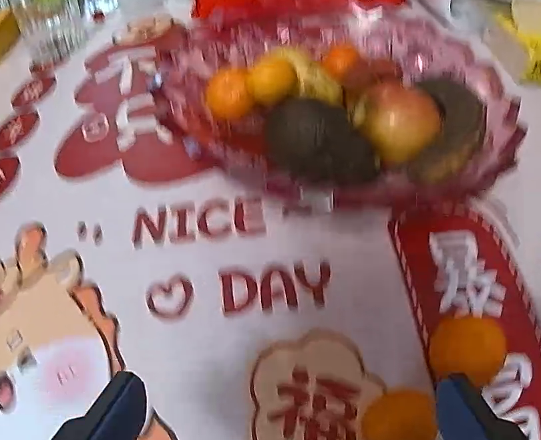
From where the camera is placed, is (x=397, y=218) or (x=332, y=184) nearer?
(x=332, y=184)

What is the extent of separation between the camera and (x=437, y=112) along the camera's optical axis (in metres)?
0.272

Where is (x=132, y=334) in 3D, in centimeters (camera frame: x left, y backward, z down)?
(8.4, -23.1, 6.7)

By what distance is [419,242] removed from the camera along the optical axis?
0.274 m

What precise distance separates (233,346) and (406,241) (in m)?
0.137

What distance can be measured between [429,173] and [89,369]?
0.792 feet

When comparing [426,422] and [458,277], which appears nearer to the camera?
[426,422]

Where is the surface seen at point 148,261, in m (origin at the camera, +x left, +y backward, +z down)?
(0.080, -0.262, 0.026)

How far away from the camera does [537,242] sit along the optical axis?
27.7 cm

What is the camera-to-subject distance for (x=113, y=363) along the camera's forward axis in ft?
0.721

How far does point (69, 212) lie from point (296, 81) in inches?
7.54

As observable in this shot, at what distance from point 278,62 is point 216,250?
13.3 cm

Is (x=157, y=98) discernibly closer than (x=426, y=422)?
No

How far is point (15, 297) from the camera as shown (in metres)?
0.243

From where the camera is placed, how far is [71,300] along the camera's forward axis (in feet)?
0.799

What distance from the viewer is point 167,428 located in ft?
0.650

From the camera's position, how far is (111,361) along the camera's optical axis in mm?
220

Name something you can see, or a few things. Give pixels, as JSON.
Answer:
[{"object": "pink glass bowl", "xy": [502, 136]}]
